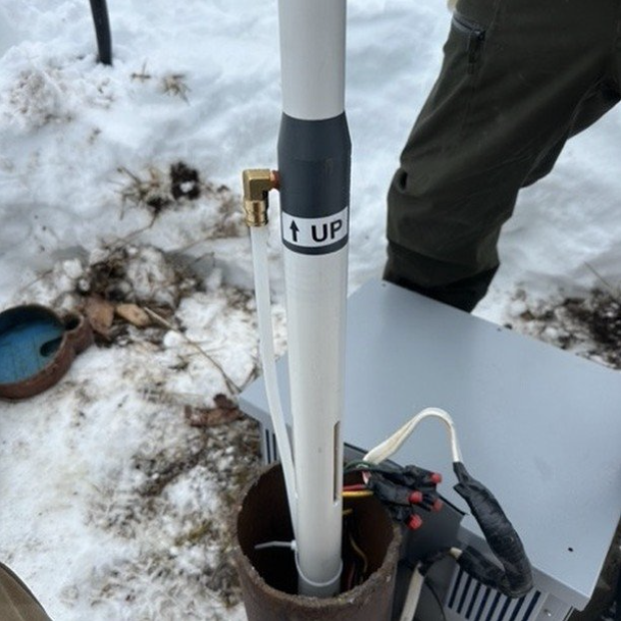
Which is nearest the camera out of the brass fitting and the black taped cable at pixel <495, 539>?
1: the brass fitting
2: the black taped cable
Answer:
1
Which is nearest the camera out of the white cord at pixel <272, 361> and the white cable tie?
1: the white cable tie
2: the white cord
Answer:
2
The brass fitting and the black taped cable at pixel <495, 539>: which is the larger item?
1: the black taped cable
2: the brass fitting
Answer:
1
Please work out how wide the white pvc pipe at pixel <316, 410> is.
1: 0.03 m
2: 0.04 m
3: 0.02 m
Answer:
2
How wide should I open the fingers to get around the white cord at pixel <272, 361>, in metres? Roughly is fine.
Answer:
0.01 m.
